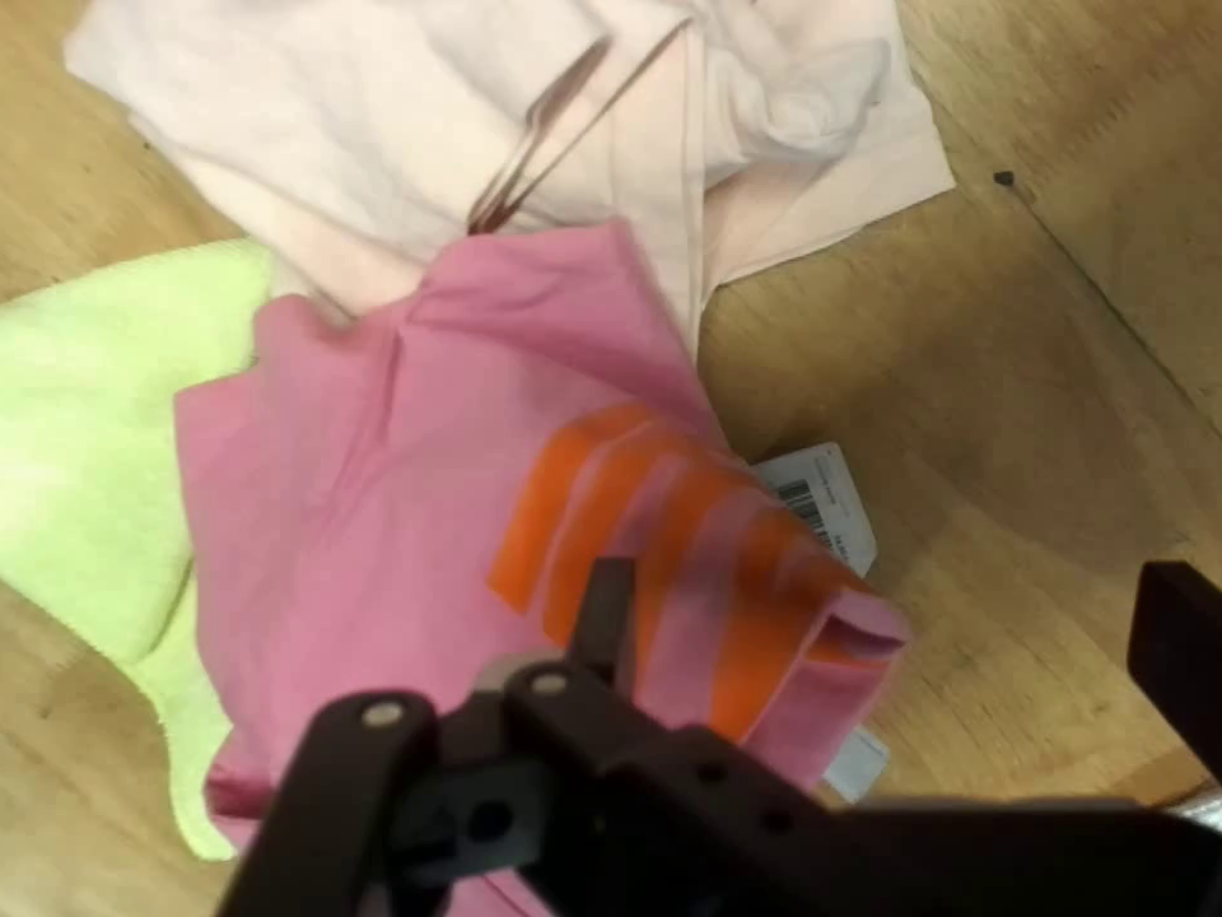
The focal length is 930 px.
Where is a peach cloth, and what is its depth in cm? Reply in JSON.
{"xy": [382, 125], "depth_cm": 21.8}
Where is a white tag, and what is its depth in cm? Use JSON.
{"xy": [806, 479], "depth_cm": 30.5}
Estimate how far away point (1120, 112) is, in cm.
28.3
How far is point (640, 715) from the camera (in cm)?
10.8
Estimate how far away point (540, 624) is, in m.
0.199
